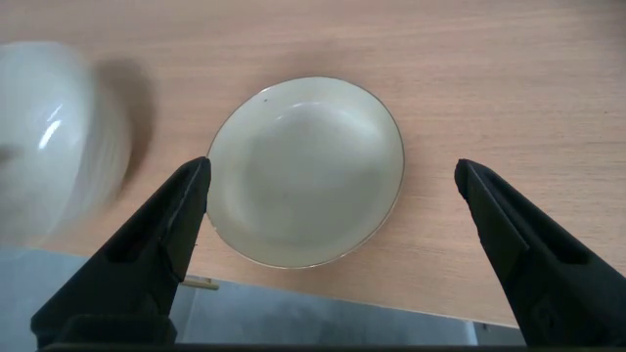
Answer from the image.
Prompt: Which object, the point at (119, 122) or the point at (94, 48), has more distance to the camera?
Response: the point at (94, 48)

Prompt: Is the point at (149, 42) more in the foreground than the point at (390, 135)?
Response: no

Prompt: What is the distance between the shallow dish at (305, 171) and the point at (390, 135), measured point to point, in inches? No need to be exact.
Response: 3 in

